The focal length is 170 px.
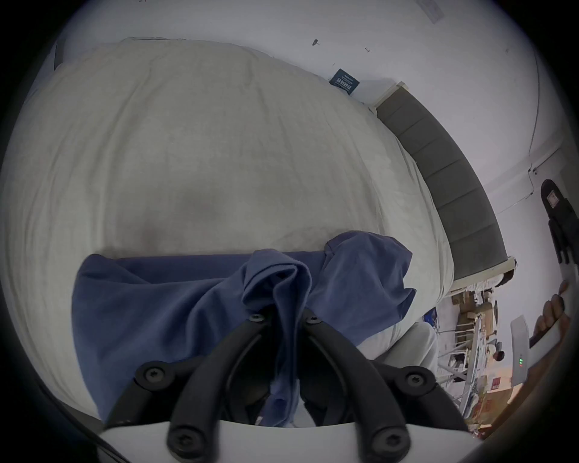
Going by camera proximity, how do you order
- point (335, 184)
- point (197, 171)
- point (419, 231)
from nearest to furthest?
point (197, 171) → point (335, 184) → point (419, 231)

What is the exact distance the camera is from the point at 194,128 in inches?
7.26

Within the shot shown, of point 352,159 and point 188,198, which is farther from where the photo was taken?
point 352,159

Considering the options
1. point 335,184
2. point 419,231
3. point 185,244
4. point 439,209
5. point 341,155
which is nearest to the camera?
point 185,244

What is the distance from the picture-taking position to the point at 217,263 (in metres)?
0.15

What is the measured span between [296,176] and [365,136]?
1.367 ft

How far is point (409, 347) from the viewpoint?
0.986ft

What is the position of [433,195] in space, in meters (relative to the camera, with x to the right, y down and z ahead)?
(0.668, -0.174, 0.607)

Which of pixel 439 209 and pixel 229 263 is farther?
pixel 439 209

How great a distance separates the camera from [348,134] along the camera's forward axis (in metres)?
0.42

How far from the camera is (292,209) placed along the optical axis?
0.744ft

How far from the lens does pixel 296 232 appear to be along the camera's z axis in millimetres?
220

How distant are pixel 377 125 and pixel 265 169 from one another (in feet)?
2.62

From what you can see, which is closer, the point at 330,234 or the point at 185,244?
the point at 185,244

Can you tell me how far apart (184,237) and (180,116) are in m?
0.18

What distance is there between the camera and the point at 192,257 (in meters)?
0.14

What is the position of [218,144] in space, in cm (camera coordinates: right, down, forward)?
(-9.5, -11.7, 19.7)

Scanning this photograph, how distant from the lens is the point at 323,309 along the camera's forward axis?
0.17 metres

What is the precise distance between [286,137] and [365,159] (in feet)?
0.83

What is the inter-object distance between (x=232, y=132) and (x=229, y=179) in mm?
88

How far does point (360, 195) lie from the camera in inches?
12.95

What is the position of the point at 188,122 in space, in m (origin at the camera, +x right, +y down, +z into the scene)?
(-0.142, -0.154, 0.182)

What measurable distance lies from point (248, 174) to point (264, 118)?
13.9 cm
